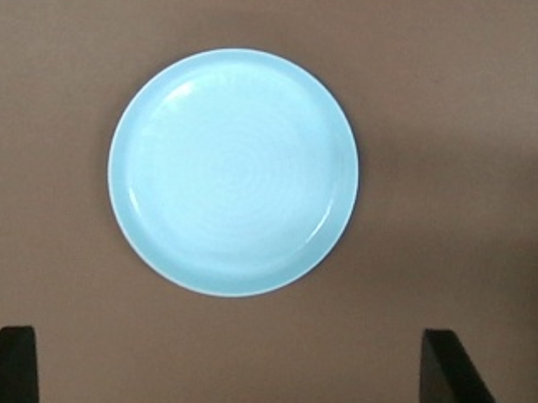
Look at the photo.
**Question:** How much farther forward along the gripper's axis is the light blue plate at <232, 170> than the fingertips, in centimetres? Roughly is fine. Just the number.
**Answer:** 34

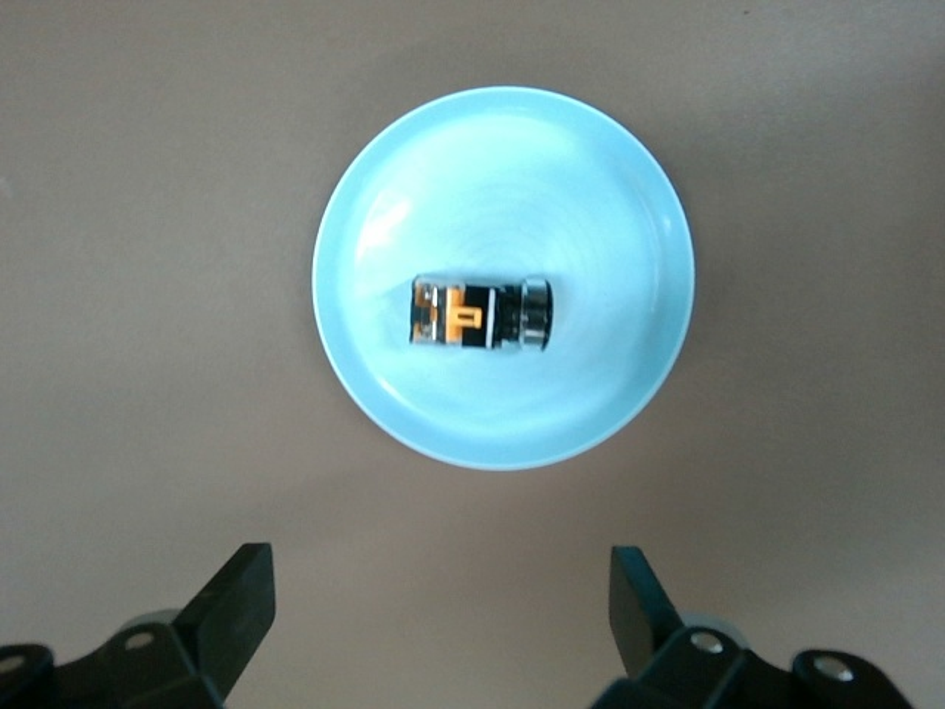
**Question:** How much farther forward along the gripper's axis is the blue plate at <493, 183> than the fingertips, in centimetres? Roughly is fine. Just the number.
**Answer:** 13

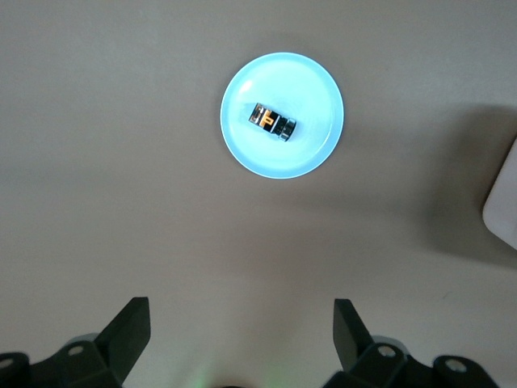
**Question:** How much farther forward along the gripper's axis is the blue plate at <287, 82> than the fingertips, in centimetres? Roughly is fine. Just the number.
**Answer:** 32

